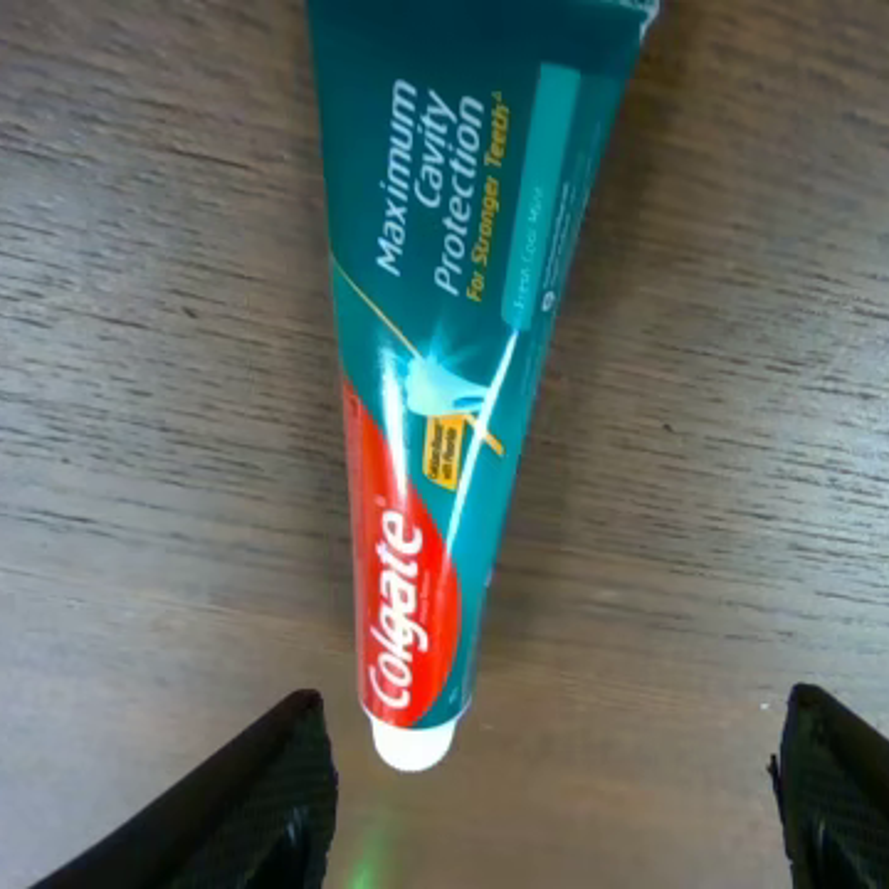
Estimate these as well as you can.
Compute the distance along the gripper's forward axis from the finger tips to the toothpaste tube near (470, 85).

0.012 metres

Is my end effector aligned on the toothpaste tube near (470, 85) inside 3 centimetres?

no

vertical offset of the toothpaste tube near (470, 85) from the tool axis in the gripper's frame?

up by 0.070 metres

